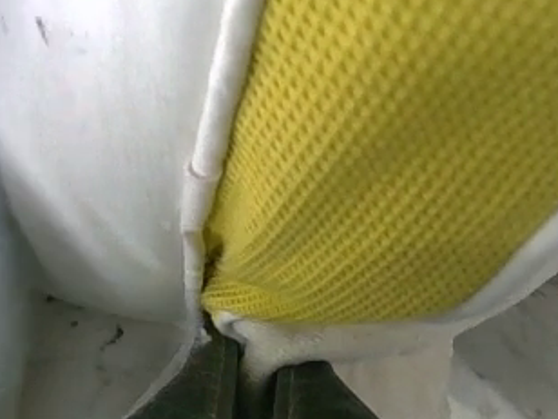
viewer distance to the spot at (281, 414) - 8.8 cm
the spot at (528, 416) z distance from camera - 30.9 cm
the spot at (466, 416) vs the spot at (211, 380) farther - the spot at (466, 416)
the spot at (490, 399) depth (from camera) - 33.3 cm
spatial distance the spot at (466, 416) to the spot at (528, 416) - 4.6 cm
